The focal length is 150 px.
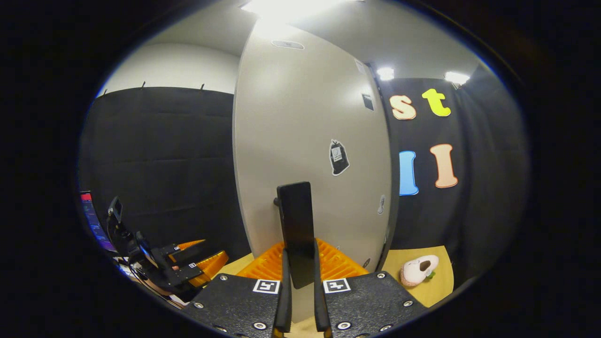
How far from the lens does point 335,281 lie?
6.9 cm

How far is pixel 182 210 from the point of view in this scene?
2.171 feet

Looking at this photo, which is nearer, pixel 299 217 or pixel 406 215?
pixel 299 217

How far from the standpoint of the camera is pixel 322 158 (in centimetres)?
19.0

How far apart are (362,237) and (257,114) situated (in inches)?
11.74

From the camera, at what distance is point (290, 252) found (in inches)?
4.82

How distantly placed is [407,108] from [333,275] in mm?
1050

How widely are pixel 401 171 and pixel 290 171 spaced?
2.649ft

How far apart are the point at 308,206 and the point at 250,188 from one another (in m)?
0.057

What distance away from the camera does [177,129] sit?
621 mm

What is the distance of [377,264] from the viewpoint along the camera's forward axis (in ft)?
1.063

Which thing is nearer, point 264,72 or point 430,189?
point 264,72

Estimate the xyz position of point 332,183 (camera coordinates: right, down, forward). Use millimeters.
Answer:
(42, 18, 202)

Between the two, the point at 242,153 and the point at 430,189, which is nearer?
the point at 242,153

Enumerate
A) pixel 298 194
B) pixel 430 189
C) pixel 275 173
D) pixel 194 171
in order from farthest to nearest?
pixel 194 171 → pixel 430 189 → pixel 275 173 → pixel 298 194

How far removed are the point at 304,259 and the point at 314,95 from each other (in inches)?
9.03

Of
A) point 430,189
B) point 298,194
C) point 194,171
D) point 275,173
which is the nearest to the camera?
point 298,194

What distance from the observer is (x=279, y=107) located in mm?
156

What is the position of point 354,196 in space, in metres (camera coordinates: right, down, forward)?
(0.087, 0.045, 0.235)

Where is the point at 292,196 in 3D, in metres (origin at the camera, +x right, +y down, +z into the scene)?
(-0.008, 0.024, 0.127)

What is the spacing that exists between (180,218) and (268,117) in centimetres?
93.4

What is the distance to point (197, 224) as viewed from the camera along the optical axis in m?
0.721

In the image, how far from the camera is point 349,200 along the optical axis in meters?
0.227
